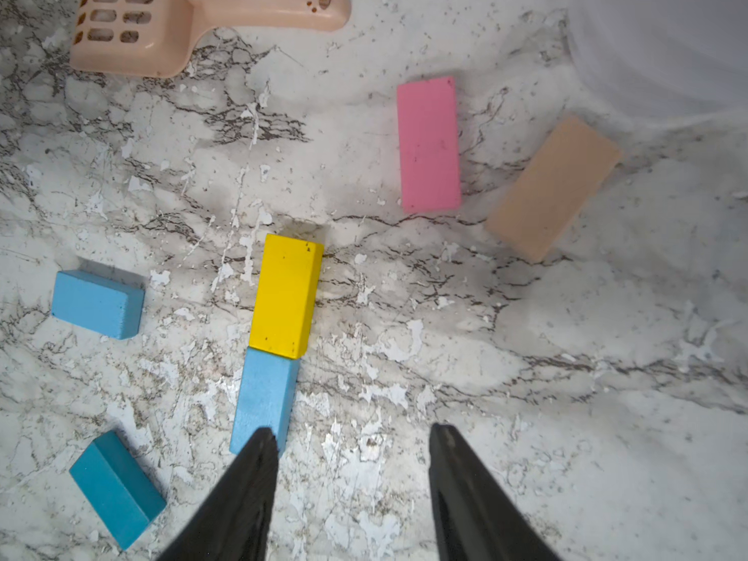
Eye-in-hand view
Poking the tan block at (571, 165) so it moves toward the image's vertical centre line: left or right side?
=> Right
If I want a cropped picture showing the pink block at (426, 99) without the yellow block at (290, 258), should I cut from the right or left side?
=> Left
Which way, left or right, is the correct direction to pan the camera to centre the light blue block at (95, 302)?
=> Left
Swinging the camera to the left, is the light blue block at (95, 302) lost from view earlier or later than the middle of the current shot?
=> Later
Scanning the photo from top to bottom, which of the yellow block at (290, 258) or the tan block at (571, 165) would you reach first?
=> The tan block
Would a block dropped immediately to the image-right of the pink block at (426, 99) crowd the space between the pink block at (426, 99) and the tan block at (571, 165)?
=> Yes
